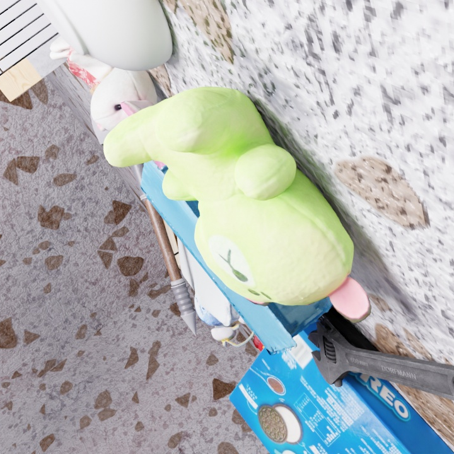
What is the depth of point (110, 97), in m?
0.62
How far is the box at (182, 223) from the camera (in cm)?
58.1
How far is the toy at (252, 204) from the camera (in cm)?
42.8
